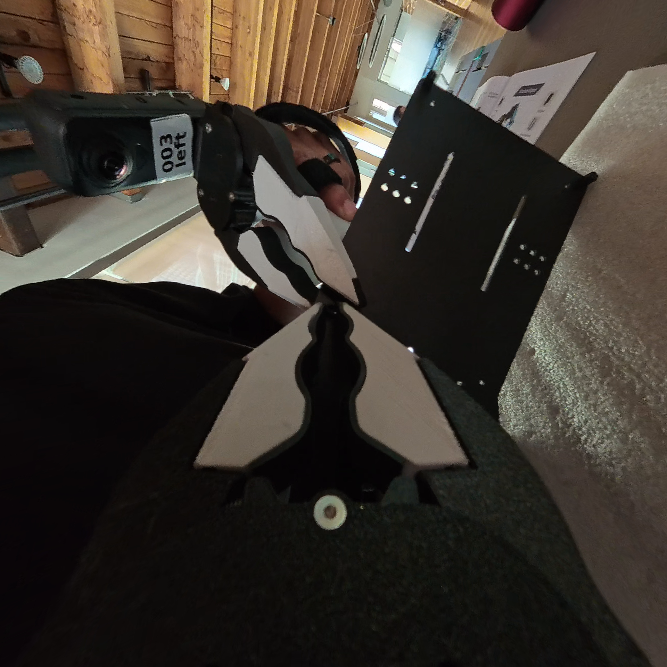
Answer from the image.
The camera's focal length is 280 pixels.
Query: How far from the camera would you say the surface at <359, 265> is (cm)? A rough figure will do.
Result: Around 16 cm
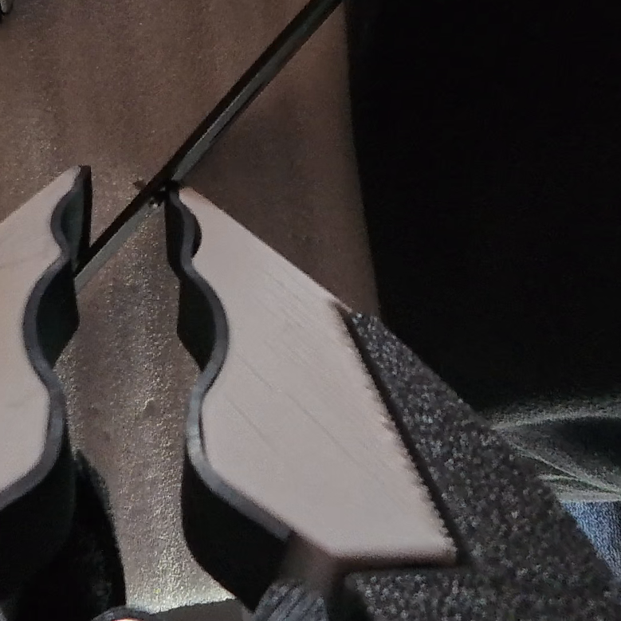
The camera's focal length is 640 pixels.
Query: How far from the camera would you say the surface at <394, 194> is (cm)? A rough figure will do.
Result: Around 28 cm
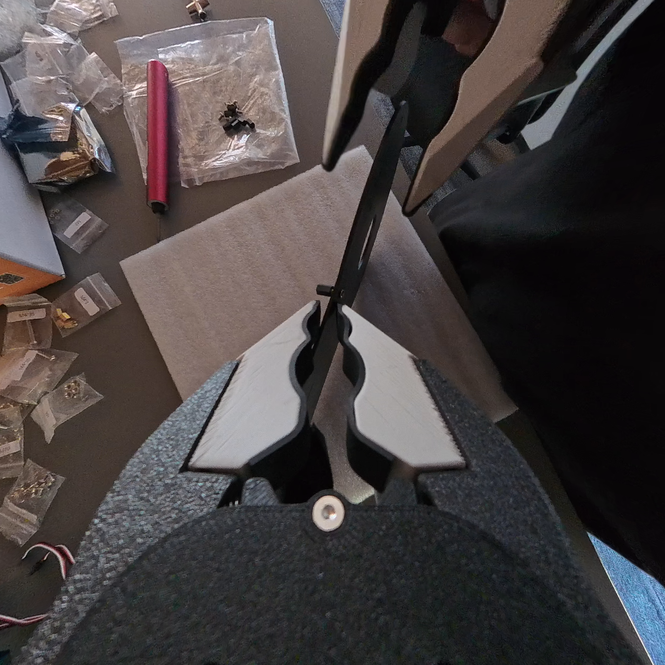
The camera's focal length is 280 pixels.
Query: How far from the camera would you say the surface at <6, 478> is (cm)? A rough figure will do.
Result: Around 26 cm
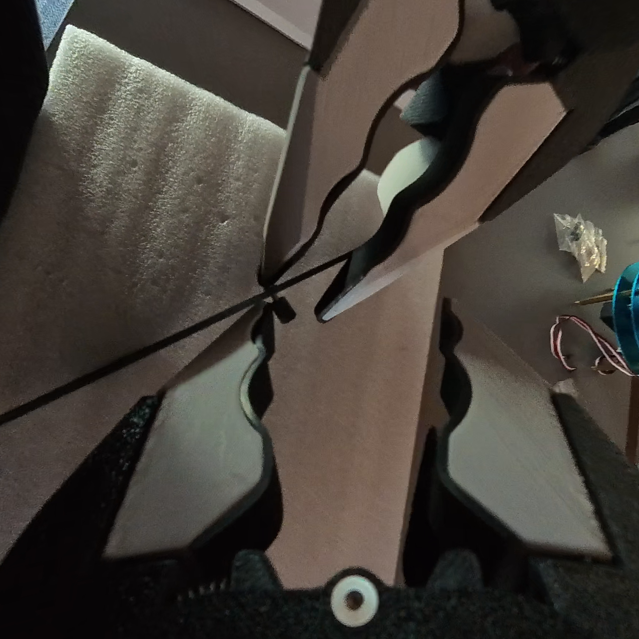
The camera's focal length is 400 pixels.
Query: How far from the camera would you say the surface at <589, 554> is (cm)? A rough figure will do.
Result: Around 5 cm
